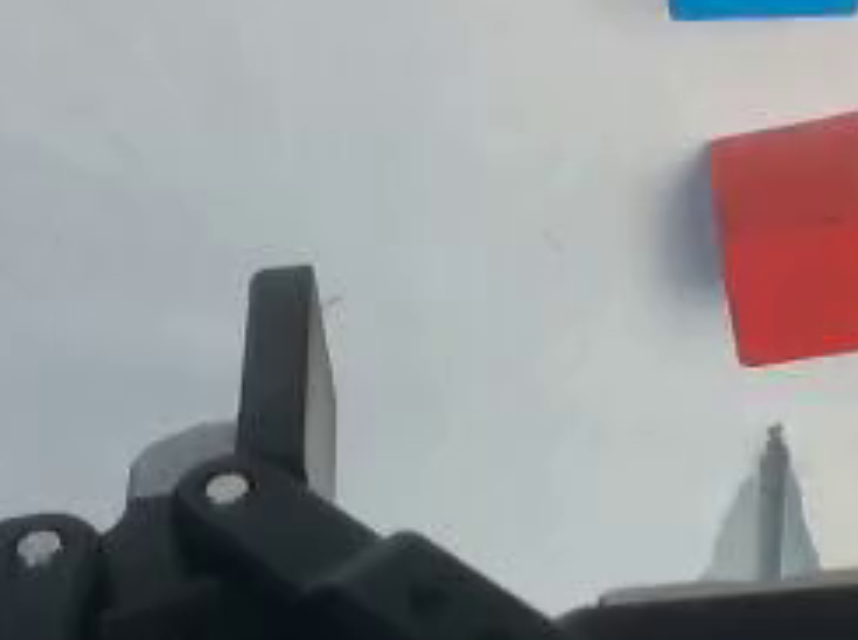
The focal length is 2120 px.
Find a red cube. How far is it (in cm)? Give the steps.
Pixel: (807, 218)
Edges: (790, 126), (826, 351)
Span in pixels = √((826 - 790)² + (351 - 126)²) = 228 px
Physical span ≈ 6.6 cm
Distance = focal length × physical span / span in pixels = 2120 × 6.6 / 228 = 61.4 cm
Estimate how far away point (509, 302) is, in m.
0.67
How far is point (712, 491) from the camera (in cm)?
72.9
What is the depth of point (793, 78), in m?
0.61
